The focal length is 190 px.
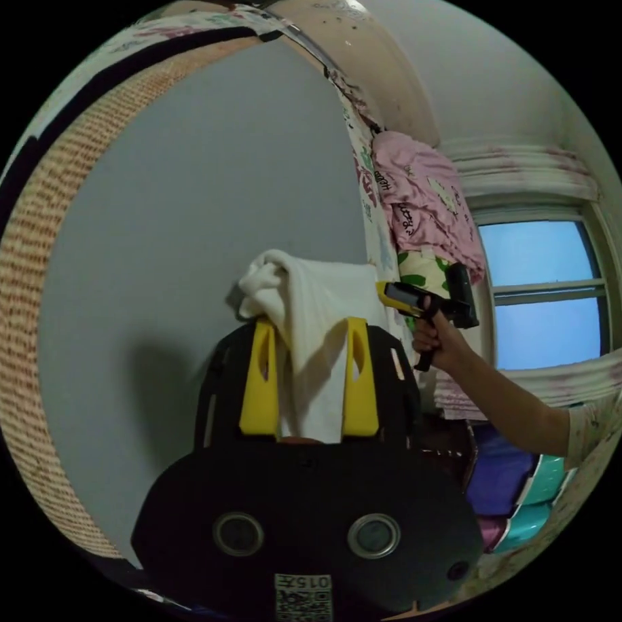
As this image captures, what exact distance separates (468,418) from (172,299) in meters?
1.675

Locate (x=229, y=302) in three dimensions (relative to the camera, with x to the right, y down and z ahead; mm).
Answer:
(-83, -9, 184)

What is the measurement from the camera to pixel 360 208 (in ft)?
1.717

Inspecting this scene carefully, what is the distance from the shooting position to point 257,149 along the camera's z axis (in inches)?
8.63

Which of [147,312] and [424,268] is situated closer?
[147,312]

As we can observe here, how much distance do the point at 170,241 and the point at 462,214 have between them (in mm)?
1531

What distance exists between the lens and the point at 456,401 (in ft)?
3.588

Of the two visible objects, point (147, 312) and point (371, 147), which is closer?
point (147, 312)

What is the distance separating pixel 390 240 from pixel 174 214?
916 millimetres

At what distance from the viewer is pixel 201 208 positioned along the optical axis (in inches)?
6.34

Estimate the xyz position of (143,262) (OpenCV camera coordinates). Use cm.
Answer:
(-14.1, -4.1, 12.0)

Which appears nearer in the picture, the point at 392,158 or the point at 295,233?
the point at 295,233

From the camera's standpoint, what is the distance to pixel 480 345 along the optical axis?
4.010ft

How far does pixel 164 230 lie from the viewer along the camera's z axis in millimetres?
133

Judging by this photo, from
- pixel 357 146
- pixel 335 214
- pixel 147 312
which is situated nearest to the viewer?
pixel 147 312

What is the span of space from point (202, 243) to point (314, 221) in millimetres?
211

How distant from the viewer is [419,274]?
34.61 inches

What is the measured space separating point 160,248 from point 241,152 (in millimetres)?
180

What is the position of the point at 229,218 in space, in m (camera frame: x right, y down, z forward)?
(-0.091, -0.104, 0.187)

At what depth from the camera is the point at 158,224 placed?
0.128m

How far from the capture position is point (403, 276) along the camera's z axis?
0.938 m

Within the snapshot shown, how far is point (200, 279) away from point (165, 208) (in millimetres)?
79

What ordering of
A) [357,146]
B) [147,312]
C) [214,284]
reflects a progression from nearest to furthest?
[147,312], [214,284], [357,146]
